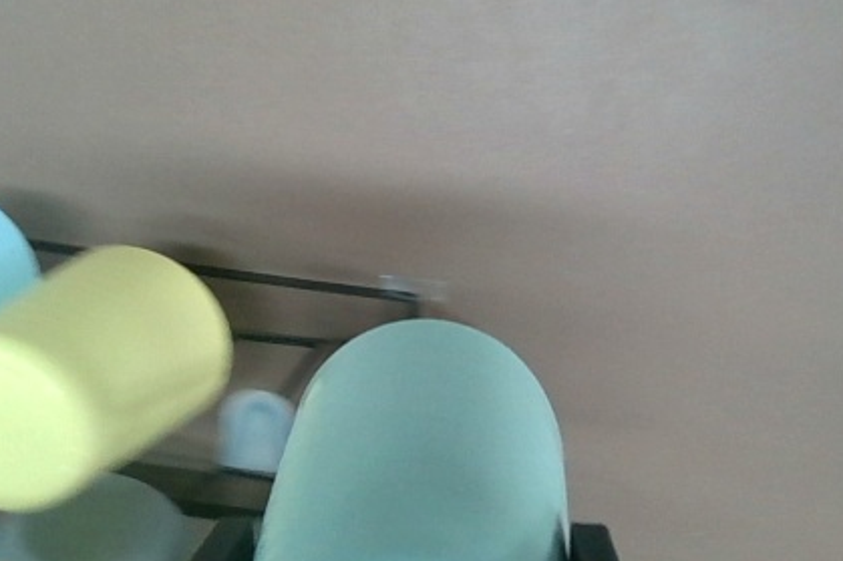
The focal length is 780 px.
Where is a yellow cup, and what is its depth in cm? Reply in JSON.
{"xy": [63, 385], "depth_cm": 22.2}
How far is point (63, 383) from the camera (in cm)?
22.2
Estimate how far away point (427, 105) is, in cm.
36.4
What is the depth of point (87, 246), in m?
0.379
